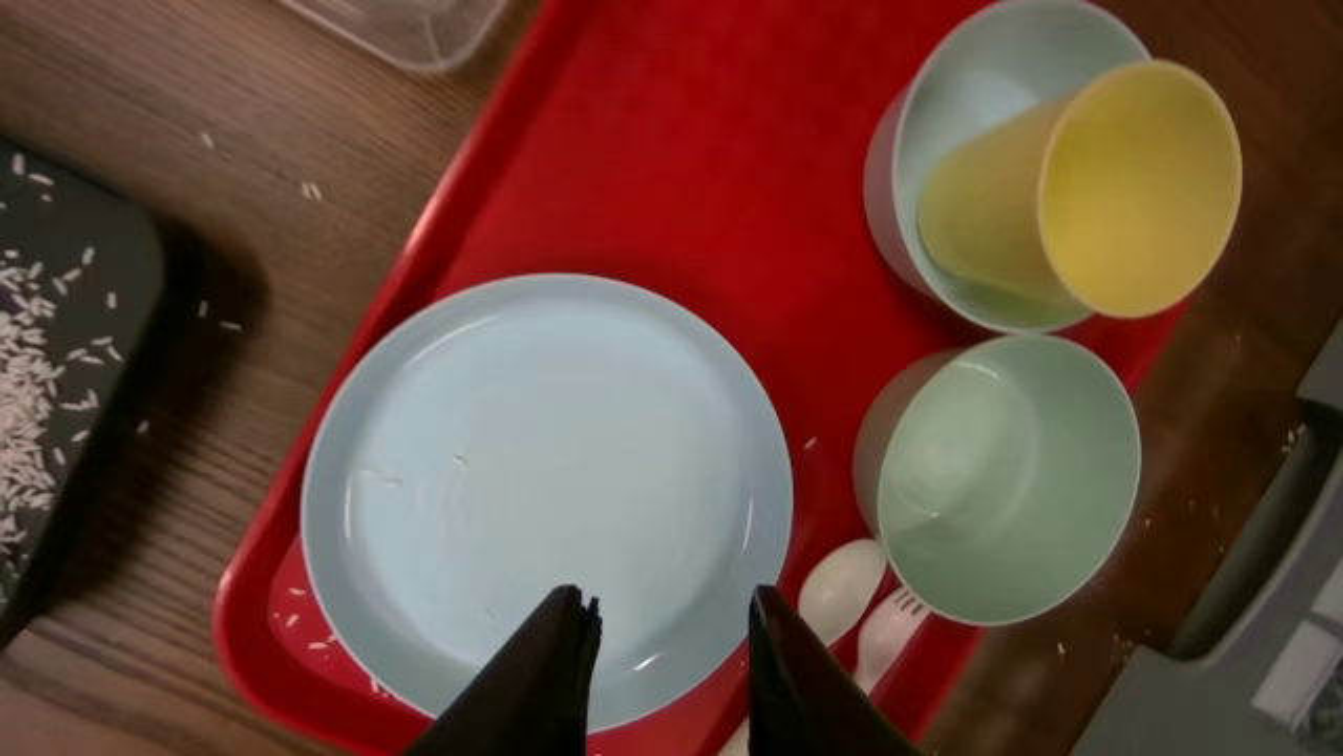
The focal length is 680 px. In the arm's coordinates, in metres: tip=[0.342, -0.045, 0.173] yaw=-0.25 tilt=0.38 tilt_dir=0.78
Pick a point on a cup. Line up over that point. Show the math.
Cup: at (1079, 206)
Going straight down, the gripper lands at: (578, 401)
Offset right in the image: about 0.177 m
Offset up in the image: about 0.076 m
Image right, in the arm's axes = (cos(yaw), sin(yaw)) = (cos(-0.25), sin(-0.25)) = (0.969, -0.247)
Image up, in the arm's axes = (-sin(yaw), cos(yaw)) = (0.247, 0.969)
Move = offset right * image right + offset up * image up = 0.177 * (0.969, -0.247) + 0.076 * (0.247, 0.969) = (0.190, 0.030) m
New position = tip + move = (0.342, -0.045) + (0.190, 0.030) = (0.532, -0.015) m
Length of the move = sqrt(0.190^2 + 0.030^2) = 0.192 m
Lined up already (within 0.02 m)? 0.192 >= 0.02, so no
